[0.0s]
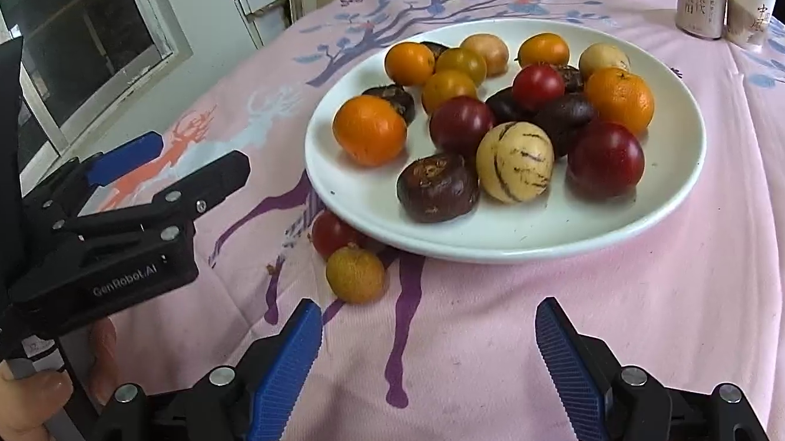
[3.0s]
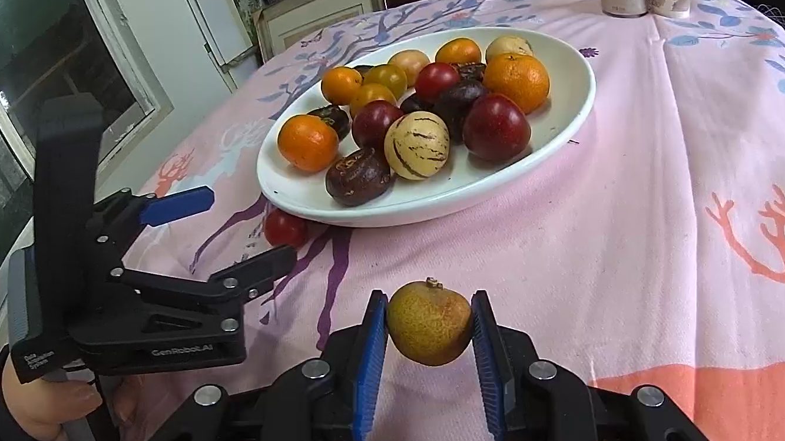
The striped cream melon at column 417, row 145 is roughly 1.5 inches across.
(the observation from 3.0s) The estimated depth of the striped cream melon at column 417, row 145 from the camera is 7.9 inches.
